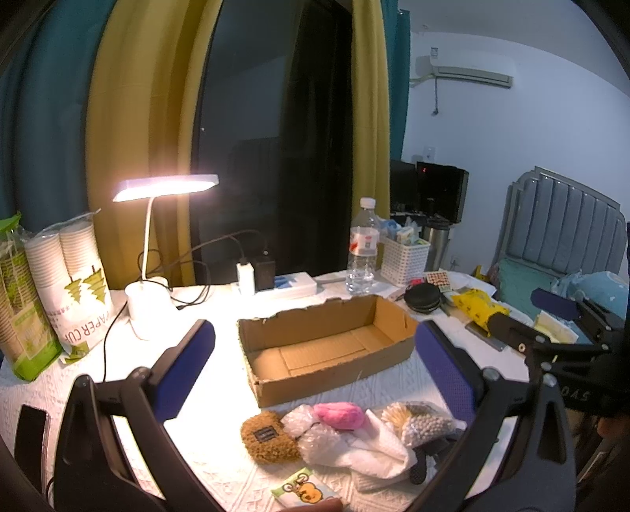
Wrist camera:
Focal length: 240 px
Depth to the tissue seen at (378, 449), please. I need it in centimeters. 18.9
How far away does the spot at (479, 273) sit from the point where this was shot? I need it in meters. 1.798
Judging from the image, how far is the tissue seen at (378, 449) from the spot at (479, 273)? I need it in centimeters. 215.2
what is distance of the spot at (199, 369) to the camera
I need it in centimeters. 8.8
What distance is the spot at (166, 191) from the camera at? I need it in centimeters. 27.1
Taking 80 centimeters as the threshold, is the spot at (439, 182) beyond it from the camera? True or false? True.
